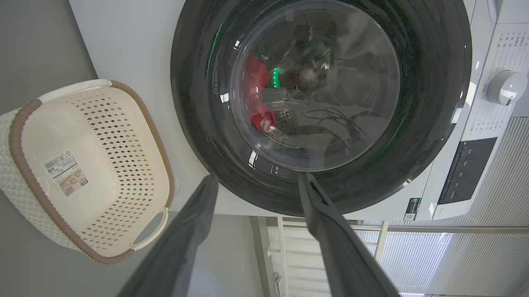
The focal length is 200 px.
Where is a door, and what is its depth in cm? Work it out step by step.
Location: (198, 82)
Edge pixels: (175, 108), (456, 108)
Apparent span = 456 − 175 = 281 px
Physical span ≈ 43.4 cm
Depth = focal length × physical span / apparent span = 200 × 43.4 / 281 = 30.9 cm
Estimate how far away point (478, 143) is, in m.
0.336
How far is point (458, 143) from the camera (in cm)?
33.8
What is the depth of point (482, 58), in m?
0.273
